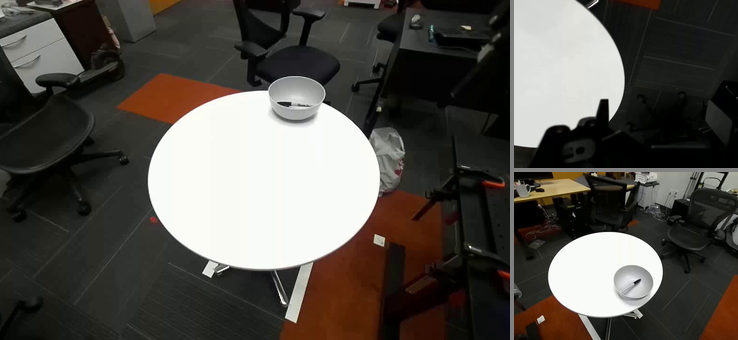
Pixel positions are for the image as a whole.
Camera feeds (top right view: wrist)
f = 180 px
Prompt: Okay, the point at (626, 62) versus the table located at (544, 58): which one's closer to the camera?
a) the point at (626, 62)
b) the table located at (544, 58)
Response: b)

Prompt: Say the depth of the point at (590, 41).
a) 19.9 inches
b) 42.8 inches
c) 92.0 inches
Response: a)

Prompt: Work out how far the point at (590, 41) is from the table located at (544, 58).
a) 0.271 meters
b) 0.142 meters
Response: b)

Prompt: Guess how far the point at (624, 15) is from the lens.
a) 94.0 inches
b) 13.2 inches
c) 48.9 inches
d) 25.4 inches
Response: c)

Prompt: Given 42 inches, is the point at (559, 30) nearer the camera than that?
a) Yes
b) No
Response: a)

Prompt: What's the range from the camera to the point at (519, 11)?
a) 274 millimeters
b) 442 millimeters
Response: b)

